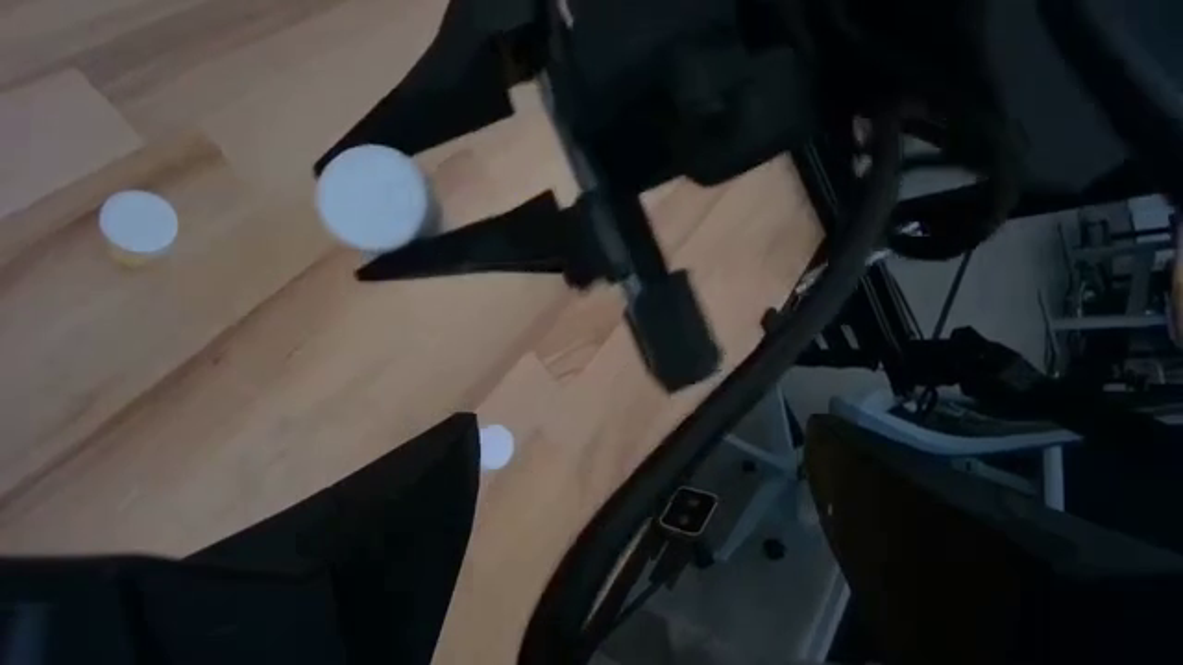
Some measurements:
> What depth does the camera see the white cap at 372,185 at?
7.4 inches
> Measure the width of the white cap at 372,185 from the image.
1.3 inches
